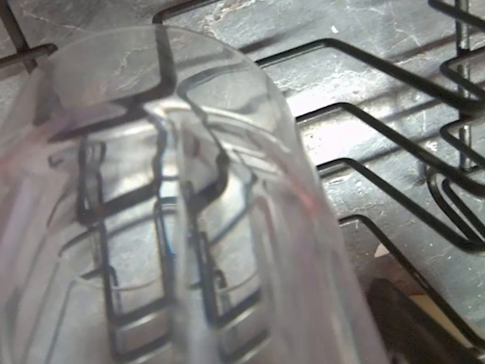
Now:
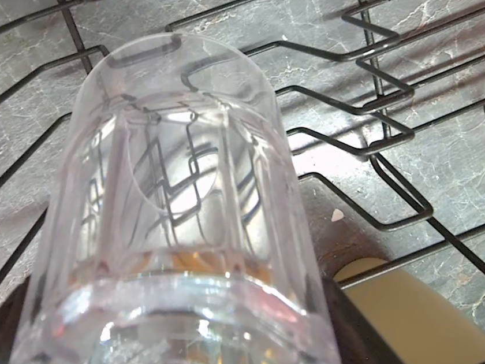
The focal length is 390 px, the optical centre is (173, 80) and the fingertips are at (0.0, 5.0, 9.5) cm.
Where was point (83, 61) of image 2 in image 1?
[27, 66]
